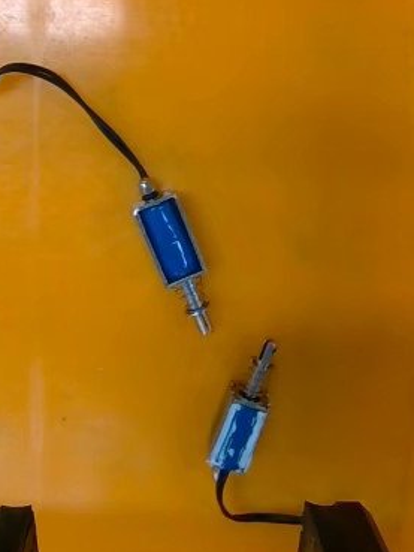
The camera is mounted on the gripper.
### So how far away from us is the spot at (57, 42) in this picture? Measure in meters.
That's 0.189 m.

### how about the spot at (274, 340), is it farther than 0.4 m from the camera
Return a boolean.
False

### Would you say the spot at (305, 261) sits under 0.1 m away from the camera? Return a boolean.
False

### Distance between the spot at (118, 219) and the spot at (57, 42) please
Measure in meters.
Somewhere around 0.063 m.

